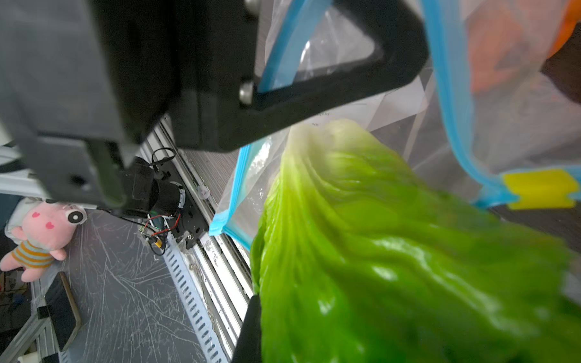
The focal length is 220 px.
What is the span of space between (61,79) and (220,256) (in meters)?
0.372

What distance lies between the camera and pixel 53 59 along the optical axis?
1.28 inches

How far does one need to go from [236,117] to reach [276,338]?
6.4 cm

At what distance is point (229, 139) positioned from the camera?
0.225 feet

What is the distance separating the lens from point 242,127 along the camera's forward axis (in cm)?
6.8

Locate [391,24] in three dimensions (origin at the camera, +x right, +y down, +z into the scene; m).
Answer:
(0.029, -0.043, 0.066)

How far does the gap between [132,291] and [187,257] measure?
0.512 feet

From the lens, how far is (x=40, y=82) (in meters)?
0.033

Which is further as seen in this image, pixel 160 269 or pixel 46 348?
pixel 46 348

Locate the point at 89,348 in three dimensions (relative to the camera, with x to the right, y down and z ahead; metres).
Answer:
(-0.434, 0.336, 0.423)

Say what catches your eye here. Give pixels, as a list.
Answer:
- yellow slider (542, 188)

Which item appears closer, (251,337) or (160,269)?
(251,337)

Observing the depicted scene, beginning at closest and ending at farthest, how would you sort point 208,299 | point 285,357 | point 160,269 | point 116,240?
point 285,357, point 208,299, point 160,269, point 116,240

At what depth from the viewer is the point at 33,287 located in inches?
20.73

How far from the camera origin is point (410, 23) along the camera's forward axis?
6.7 centimetres

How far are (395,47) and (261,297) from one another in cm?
8.9

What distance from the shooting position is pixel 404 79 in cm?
7.8

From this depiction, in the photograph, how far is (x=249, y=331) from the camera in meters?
0.070
